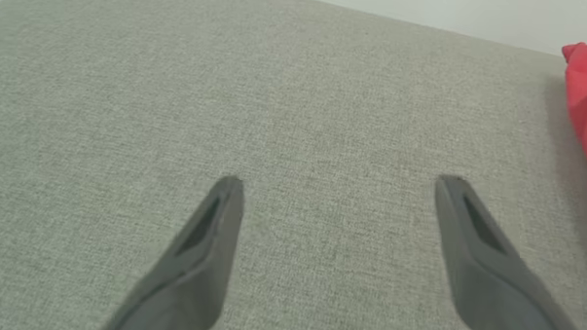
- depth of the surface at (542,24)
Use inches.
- Roughly 23.2 in.
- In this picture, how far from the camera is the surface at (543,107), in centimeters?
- 31.9 cm from the camera.
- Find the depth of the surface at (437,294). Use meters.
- About 0.195 m from the camera.
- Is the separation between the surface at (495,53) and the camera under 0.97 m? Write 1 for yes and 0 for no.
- 1
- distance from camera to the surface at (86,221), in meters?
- I'd estimate 0.212 m.
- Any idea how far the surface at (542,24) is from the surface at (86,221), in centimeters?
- It comes to 60.2 cm.
